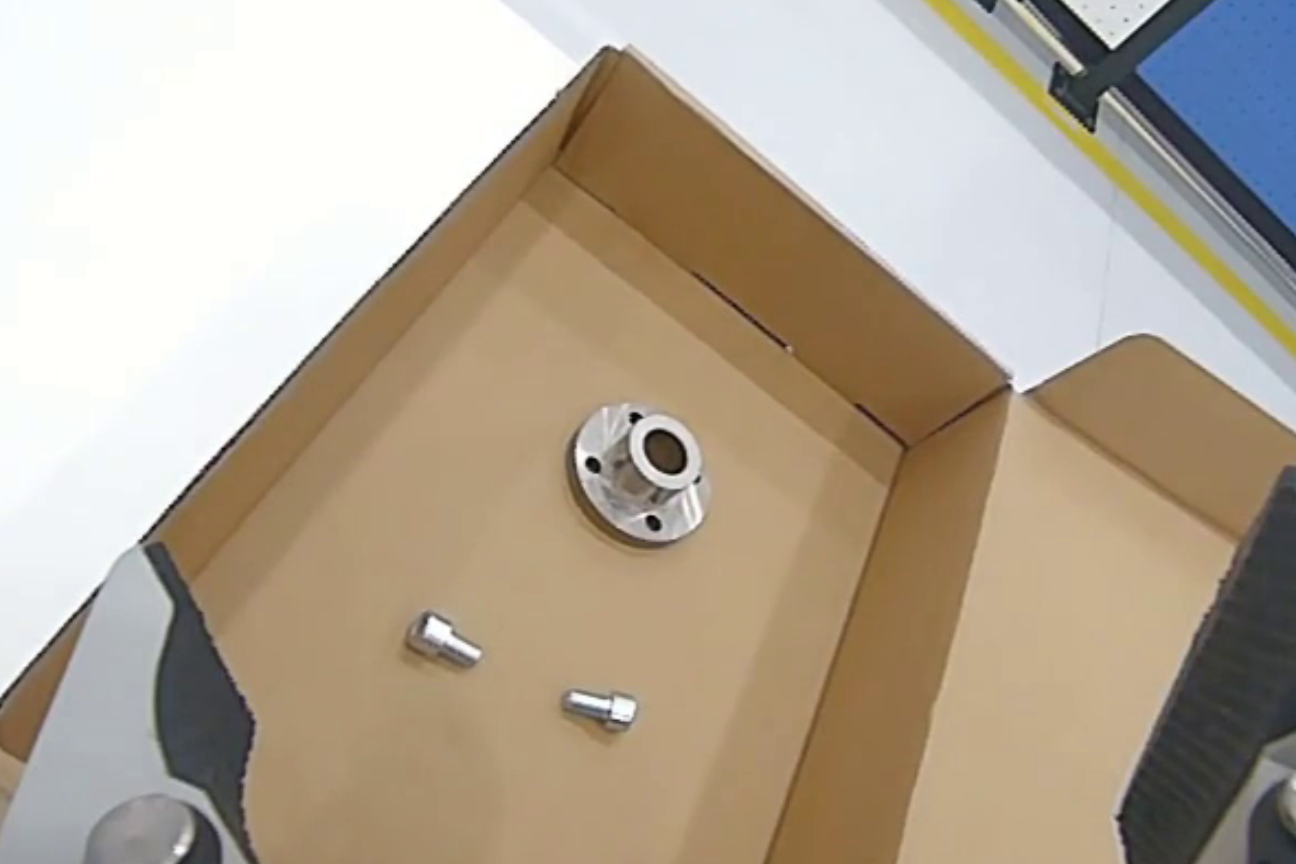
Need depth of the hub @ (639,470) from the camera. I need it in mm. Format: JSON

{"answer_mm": 352}

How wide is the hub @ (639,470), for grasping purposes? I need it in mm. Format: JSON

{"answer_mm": 46}

